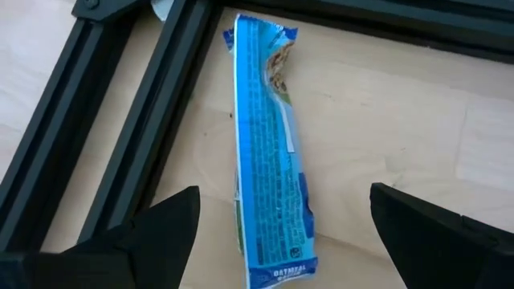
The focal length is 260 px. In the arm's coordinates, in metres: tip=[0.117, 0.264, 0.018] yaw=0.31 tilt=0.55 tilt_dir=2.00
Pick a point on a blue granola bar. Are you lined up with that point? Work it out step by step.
Blue granola bar: at (269, 152)
Where the gripper would land: (282, 193)
Offset right in the picture ≈ -0.006 m
Offset up in the picture ≈ 0.018 m
Picture right, in the arm's axes = (cos(yaw), sin(yaw)) = (cos(0.31), sin(0.31)) = (0.952, 0.305)
Picture up, in the arm's axes = (-sin(yaw), cos(yaw)) = (-0.305, 0.952)
Move = offset right × picture right + offset up × picture up = -0.006 × (0.952, 0.305) + 0.018 × (-0.305, 0.952) = (-0.011, 0.015) m
New position = tip + move = (0.117, 0.264) + (-0.011, 0.015) = (0.106, 0.279) m
Distance to move = √((-0.011)² + 0.015²) = 0.019 m
Lined up (within 0.02 m)? 0.019 < 0.02, so yes
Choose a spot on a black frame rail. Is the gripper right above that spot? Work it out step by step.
Black frame rail: at (143, 120)
Where the gripper would land: (282, 193)
Offset right in the picture ≈ -0.073 m
Offset up in the picture ≈ 0.038 m
Picture right, in the arm's axes = (cos(yaw), sin(yaw)) = (cos(0.31), sin(0.31)) = (0.952, 0.305)
Picture up, in the arm's axes = (-sin(yaw), cos(yaw)) = (-0.305, 0.952)
Move = offset right × picture right + offset up × picture up = -0.073 × (0.952, 0.305) + 0.038 × (-0.305, 0.952) = (-0.081, 0.014) m
New position = tip + move = (0.117, 0.264) + (-0.081, 0.014) = (0.036, 0.278) m
Distance to move = √((-0.081)² + 0.014²) = 0.082 m
Lined up (within 0.02 m)? 0.082 ≥ 0.02, so no
